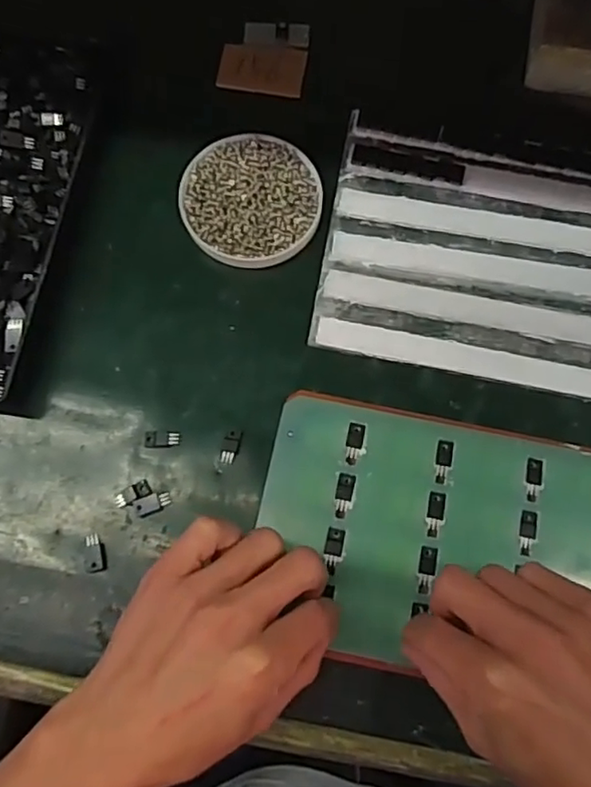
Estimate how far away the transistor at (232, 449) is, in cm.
38.8
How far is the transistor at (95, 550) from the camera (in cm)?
37.2
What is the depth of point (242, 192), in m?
0.424
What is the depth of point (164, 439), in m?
0.389
